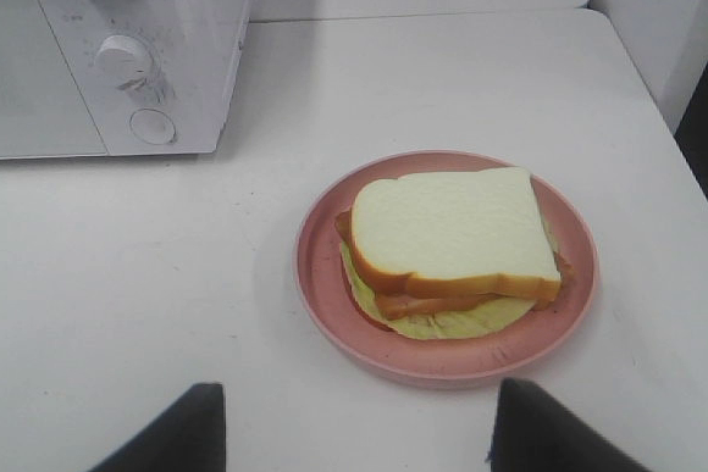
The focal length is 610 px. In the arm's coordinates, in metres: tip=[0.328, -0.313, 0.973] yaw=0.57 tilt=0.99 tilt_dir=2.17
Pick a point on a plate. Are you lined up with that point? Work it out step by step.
Plate: pixel (324, 292)
Where the gripper would land, going straight down: below the image
Gap right in the image ≈ -0.027 m
Gap up in the image ≈ 0.197 m
Image right, in the arm's axes = (cos(yaw), sin(yaw)) = (cos(0.57), sin(0.57)) = (0.842, 0.540)
Image up, in the arm's axes = (-sin(yaw), cos(yaw)) = (-0.540, 0.842)
Move = gap right × image right + gap up × image up = -0.027 × (0.842, 0.540) + 0.197 × (-0.540, 0.842) = (-0.129, 0.151) m
Goal = tip + move = (0.328, -0.313) + (-0.129, 0.151) = (0.199, -0.162) m
Length of the move = √((-0.129)² + 0.151²) = 0.199 m
Lined up (within 0.02 m)? 0.199 ≥ 0.02, so no
